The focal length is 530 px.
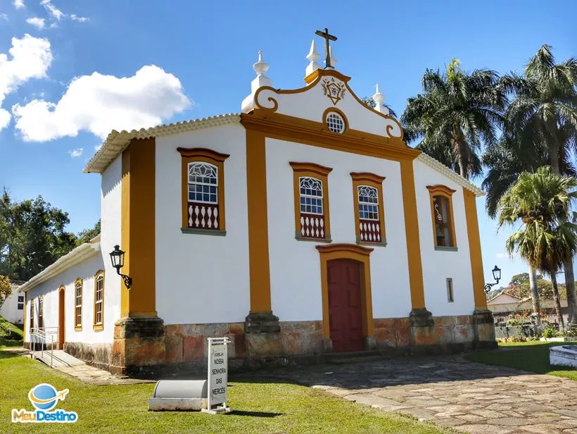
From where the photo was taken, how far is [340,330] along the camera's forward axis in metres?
14.3

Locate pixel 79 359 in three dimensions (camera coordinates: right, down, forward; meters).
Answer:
(-5.65, 3.85, 14.36)

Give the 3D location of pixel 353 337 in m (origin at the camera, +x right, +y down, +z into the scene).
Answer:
(1.77, 3.27, 14.48)

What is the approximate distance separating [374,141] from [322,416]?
10.6m

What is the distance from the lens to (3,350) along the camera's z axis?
2256 centimetres

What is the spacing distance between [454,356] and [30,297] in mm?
18829

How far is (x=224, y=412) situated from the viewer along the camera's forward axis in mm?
6957

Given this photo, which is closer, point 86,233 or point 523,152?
point 523,152

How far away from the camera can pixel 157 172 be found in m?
12.1

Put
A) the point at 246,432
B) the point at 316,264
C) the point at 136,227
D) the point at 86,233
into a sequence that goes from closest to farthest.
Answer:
the point at 246,432 → the point at 136,227 → the point at 316,264 → the point at 86,233

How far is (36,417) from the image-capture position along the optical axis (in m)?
6.85

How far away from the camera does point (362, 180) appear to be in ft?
50.3

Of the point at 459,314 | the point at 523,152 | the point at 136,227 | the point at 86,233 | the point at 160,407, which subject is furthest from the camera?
the point at 86,233

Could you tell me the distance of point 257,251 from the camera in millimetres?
13070

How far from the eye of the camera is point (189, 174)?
1265 cm

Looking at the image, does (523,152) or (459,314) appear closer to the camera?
(459,314)

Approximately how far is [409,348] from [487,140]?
12983mm

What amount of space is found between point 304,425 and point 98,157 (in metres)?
9.11

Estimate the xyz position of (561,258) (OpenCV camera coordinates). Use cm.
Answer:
(1041, 157, 2030)

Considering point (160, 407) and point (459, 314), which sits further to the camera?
point (459, 314)

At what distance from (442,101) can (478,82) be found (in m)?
1.84

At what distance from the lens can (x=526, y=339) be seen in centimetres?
2158

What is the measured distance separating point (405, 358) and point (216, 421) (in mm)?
8866
